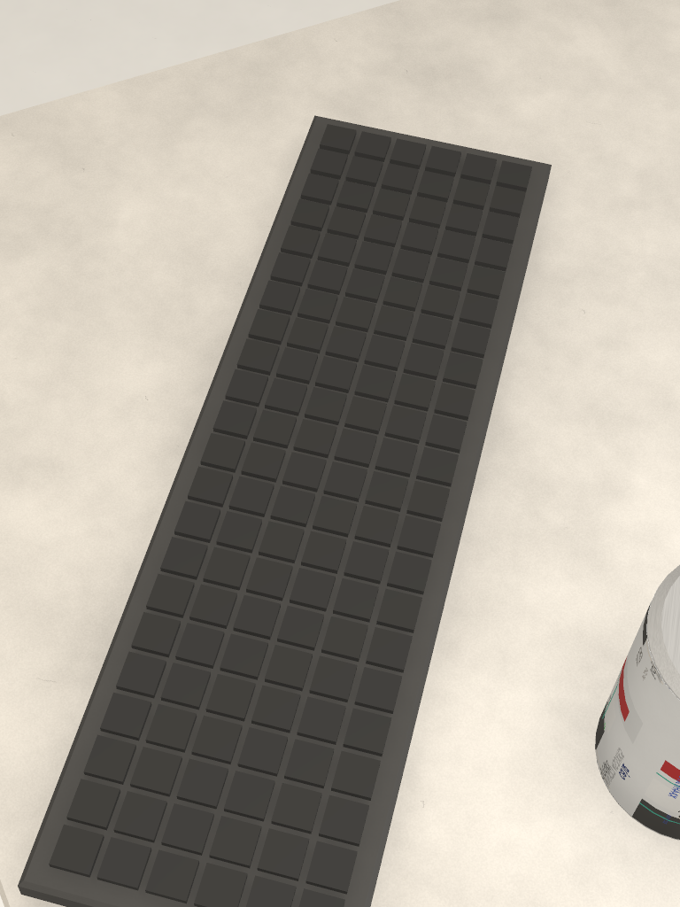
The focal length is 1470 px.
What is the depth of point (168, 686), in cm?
59.7
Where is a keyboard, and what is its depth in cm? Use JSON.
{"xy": [303, 545], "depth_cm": 64.0}
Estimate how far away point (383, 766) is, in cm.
58.4
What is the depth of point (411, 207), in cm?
75.6
